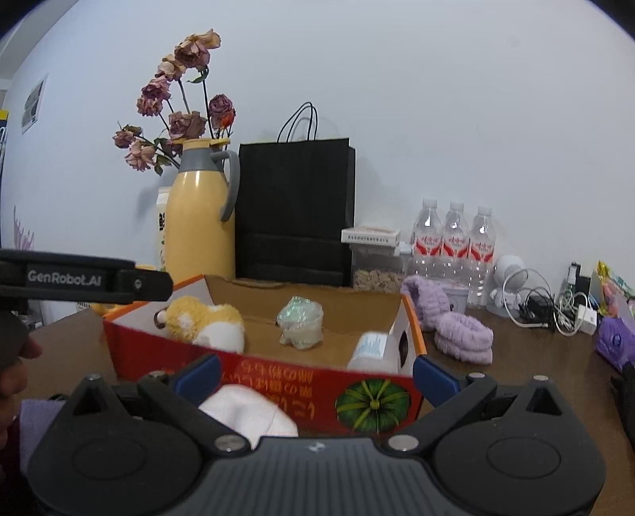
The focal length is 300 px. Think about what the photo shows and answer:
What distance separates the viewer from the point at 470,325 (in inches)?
14.89

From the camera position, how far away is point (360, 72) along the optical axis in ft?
1.836

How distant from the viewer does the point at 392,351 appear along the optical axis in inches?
9.94

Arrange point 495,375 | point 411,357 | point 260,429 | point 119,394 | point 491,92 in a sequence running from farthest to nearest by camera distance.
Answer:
point 491,92, point 495,375, point 411,357, point 260,429, point 119,394

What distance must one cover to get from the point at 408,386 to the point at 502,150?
0.612 m

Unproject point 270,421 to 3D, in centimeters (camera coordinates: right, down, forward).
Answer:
(-3.3, 9.4, 18.8)

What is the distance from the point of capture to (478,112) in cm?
51.6

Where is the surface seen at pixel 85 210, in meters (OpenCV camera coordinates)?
(-0.951, -0.311, 0.896)

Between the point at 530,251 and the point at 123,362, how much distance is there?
0.792 m

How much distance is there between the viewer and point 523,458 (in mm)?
42

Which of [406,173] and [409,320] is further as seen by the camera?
[406,173]

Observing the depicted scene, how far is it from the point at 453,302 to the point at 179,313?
45.9 centimetres

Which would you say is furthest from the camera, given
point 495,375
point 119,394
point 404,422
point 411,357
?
point 495,375

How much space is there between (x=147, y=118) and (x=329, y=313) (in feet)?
2.862

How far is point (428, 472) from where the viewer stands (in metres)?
0.046

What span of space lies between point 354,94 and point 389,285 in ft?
1.479

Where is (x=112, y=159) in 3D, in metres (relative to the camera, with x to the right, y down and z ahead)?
(-0.741, -0.457, 0.803)

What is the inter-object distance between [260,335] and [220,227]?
0.211m

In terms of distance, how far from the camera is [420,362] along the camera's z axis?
0.124 metres

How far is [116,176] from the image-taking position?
0.814 metres

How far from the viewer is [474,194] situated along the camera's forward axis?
571 mm

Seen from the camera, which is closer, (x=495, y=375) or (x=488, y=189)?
(x=495, y=375)

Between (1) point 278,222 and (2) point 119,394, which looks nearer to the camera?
(2) point 119,394
